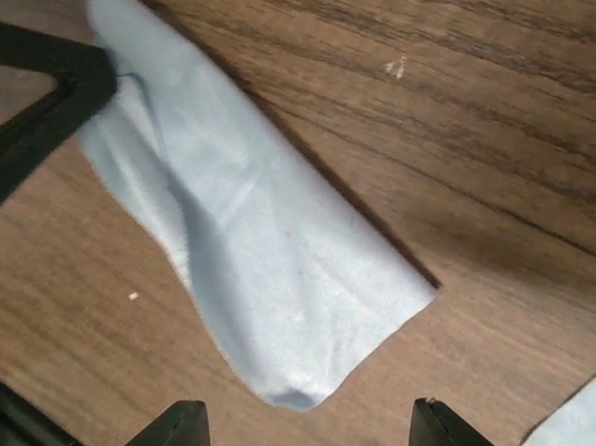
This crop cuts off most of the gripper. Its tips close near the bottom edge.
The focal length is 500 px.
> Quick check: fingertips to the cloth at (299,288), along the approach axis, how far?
6.5 cm.
